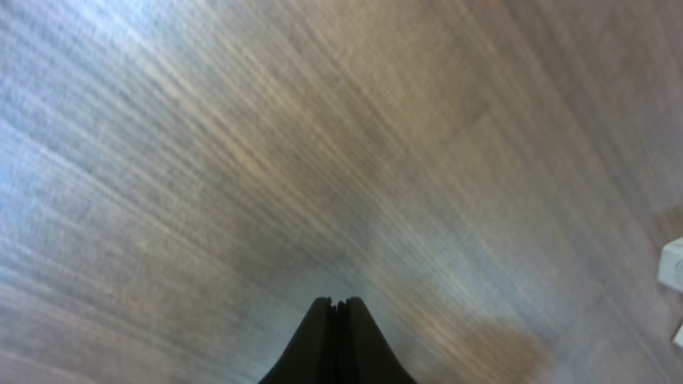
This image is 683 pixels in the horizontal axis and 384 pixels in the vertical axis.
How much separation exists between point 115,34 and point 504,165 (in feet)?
0.546

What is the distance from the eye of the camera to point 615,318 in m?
0.236

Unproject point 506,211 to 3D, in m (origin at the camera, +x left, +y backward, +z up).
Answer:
(-0.085, -0.178, -0.010)

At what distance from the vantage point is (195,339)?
14.3cm

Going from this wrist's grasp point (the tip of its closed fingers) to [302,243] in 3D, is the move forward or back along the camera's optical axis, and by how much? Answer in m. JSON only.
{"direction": "forward", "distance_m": 0.051}

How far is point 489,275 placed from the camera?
186 mm

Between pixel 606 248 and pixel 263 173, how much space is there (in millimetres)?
214

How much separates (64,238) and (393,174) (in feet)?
0.408

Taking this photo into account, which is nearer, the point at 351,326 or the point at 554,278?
the point at 351,326

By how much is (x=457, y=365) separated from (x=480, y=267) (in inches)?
2.45

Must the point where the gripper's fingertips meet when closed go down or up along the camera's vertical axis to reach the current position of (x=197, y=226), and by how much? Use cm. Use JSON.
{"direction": "up", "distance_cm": 2.1}

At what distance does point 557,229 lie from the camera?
0.635ft

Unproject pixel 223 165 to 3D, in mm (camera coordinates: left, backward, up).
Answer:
(44, -128, 10)

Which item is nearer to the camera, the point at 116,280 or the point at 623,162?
the point at 116,280

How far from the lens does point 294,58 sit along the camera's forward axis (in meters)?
0.126

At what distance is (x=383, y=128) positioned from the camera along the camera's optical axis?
0.472ft

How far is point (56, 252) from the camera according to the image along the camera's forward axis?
11.8 centimetres

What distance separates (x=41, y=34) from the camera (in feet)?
0.333

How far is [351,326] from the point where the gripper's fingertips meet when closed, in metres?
0.021

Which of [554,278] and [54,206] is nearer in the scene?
[54,206]

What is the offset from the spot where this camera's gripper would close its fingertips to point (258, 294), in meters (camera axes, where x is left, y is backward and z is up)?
(0.034, -0.051, -0.009)

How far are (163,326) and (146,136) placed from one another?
0.076 metres

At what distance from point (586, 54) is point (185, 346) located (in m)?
0.227

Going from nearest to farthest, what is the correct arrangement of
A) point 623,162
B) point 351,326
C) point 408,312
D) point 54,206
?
point 351,326 < point 54,206 < point 408,312 < point 623,162

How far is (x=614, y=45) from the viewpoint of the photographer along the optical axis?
0.559 ft

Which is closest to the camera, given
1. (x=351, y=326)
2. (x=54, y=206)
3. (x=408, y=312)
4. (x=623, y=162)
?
(x=351, y=326)

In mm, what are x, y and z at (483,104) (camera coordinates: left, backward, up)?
(-64, -156, 40)
